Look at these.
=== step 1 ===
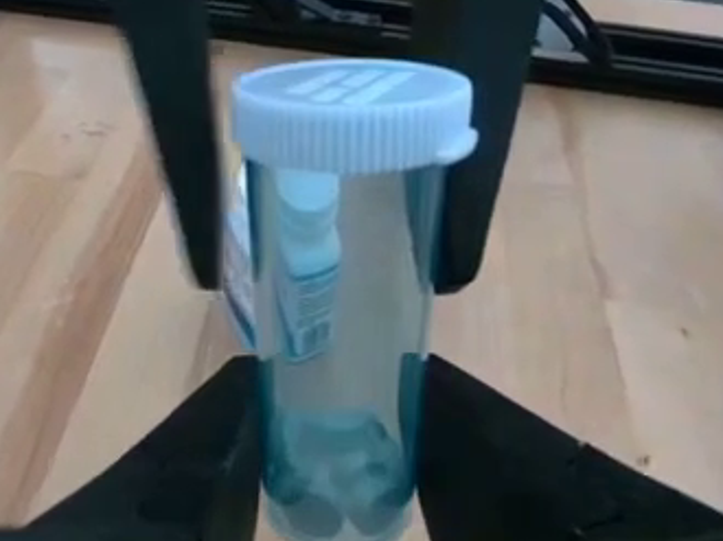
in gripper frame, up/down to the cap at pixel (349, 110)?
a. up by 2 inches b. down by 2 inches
a. up by 2 inches
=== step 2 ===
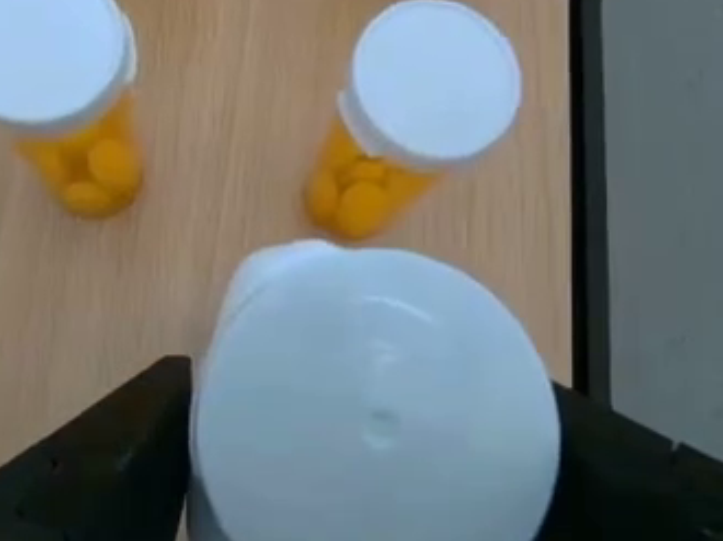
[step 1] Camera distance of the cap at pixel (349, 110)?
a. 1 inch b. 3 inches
b. 3 inches
